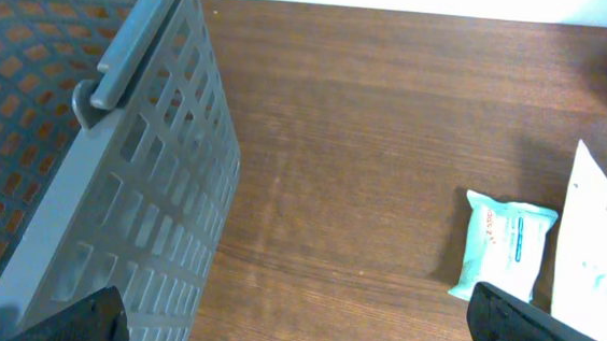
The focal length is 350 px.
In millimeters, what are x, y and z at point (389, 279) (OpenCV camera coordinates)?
(90, 115, 367)

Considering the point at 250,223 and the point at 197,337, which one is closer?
the point at 197,337

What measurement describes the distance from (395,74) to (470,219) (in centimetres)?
22.5

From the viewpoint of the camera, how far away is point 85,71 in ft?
1.335

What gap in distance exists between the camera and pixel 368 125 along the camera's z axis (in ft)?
1.499

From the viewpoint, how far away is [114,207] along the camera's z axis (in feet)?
0.591

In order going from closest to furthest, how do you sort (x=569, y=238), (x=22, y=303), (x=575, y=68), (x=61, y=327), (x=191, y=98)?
(x=61, y=327), (x=22, y=303), (x=191, y=98), (x=569, y=238), (x=575, y=68)

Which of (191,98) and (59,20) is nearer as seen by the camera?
(191,98)

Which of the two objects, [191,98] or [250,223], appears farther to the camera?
[250,223]

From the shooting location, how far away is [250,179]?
44.0 centimetres

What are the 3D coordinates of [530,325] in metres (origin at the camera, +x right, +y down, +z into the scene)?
(0.047, 0.032, 0.072)

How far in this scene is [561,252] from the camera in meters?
0.329

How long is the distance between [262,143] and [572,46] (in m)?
0.437

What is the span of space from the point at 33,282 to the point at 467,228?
1.249ft

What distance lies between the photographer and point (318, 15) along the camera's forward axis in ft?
1.832

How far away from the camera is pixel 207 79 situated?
11.25 inches

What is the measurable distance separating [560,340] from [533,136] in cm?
43.1

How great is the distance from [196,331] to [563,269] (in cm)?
36.7

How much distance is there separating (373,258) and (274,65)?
31.4 cm

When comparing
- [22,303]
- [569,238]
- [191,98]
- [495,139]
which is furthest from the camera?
[495,139]

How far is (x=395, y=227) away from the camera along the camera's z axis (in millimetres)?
392

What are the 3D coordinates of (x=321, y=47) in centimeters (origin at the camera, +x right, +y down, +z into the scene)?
(2.6, -18.3, 52.7)

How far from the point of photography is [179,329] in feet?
1.046
